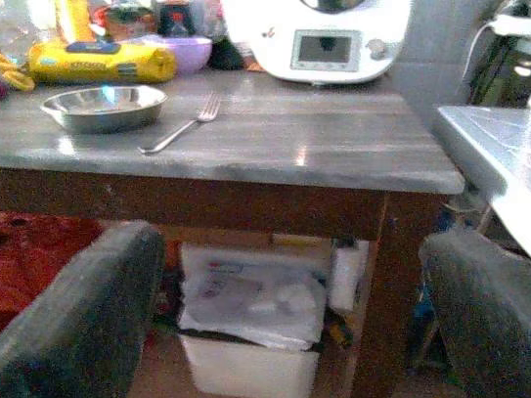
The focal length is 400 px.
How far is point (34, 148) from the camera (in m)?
0.449
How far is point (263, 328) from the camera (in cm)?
85.5
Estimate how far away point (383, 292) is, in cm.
47.4
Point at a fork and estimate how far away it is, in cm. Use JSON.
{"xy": [206, 114], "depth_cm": 55.7}
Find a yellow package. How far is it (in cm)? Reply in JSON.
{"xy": [78, 63], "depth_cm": 71.4}
